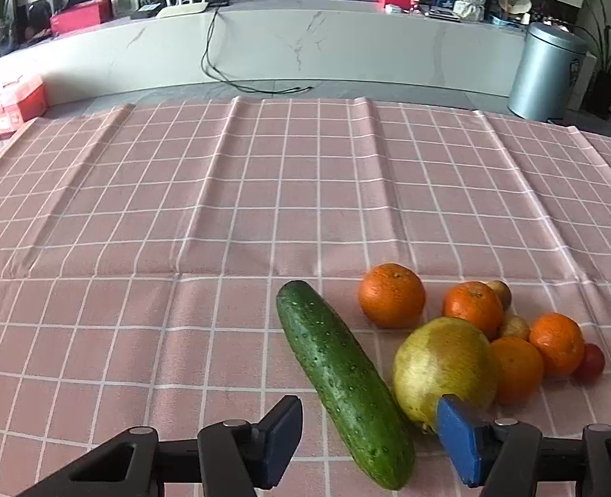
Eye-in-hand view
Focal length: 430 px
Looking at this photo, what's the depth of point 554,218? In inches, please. It's about 15.9 inches away.
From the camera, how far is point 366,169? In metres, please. Looks like 0.451 metres.
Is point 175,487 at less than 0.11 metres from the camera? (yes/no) No.
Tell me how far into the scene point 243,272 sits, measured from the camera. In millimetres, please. 340 millimetres.
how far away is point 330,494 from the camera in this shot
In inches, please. Point 330,494 sits about 8.5 inches away.
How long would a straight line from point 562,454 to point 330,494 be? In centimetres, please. Estimated: 17.3 centimetres.
